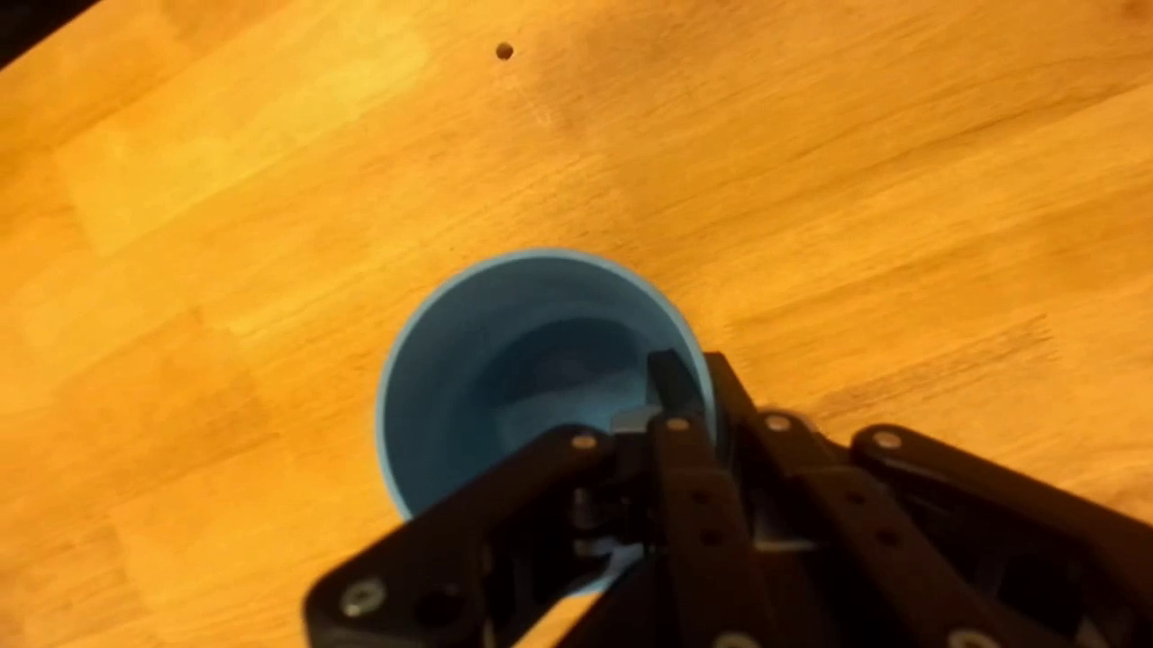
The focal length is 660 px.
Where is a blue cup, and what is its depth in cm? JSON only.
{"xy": [526, 343], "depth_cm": 20.7}
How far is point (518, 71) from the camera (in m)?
0.352
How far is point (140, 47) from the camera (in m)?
0.413
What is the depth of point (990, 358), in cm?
30.4
